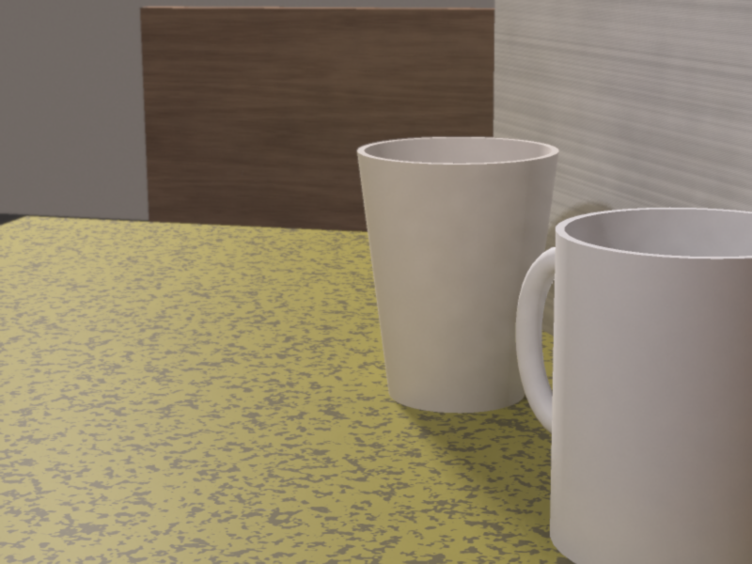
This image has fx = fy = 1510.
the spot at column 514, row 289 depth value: 65.7 centimeters
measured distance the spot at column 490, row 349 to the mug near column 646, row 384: 19.0 centimeters
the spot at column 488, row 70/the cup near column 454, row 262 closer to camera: the cup near column 454, row 262
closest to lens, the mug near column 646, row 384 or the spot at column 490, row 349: the mug near column 646, row 384
